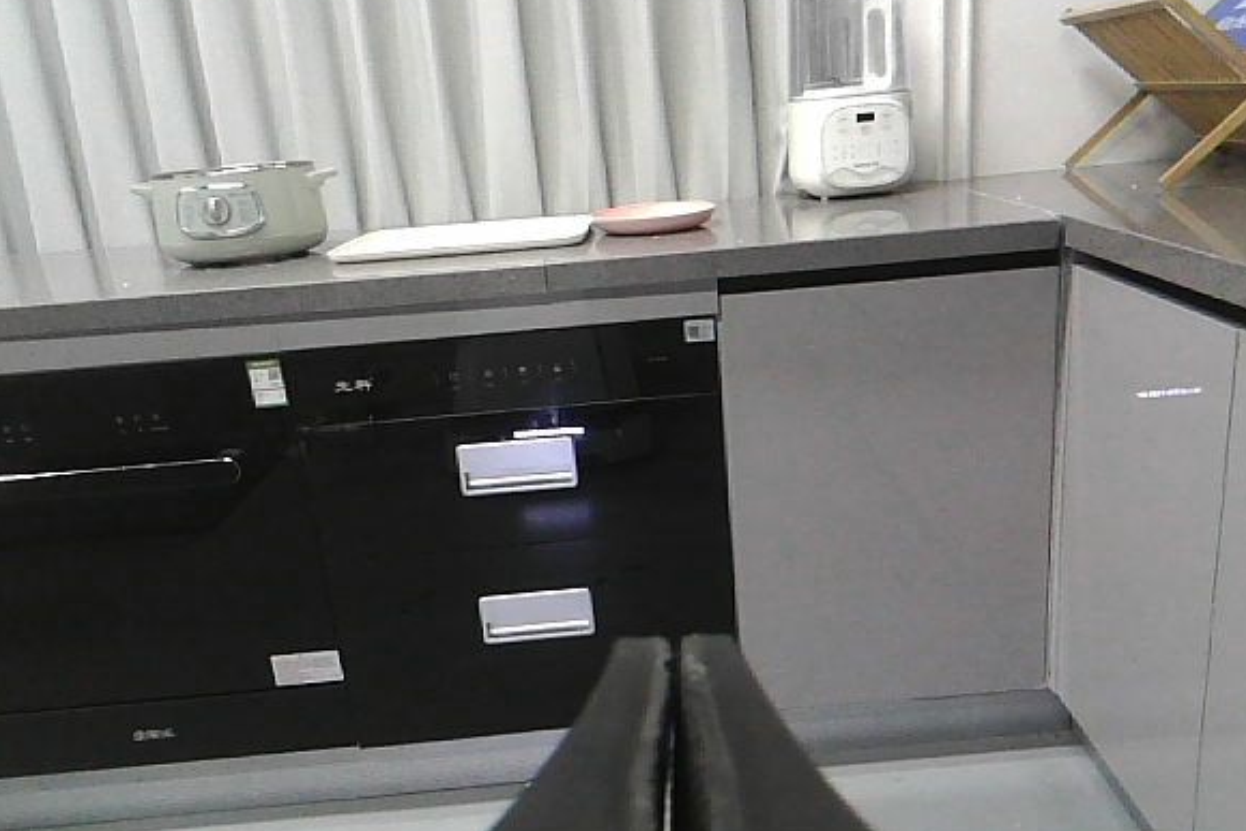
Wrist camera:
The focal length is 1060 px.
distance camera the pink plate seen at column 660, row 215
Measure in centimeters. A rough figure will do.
That's 160 cm.

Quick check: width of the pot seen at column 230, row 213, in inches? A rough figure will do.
About 5 in.

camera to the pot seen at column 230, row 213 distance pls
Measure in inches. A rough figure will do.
About 62 in from the camera.

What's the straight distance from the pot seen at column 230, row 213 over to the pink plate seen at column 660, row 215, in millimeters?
About 630 mm apart.

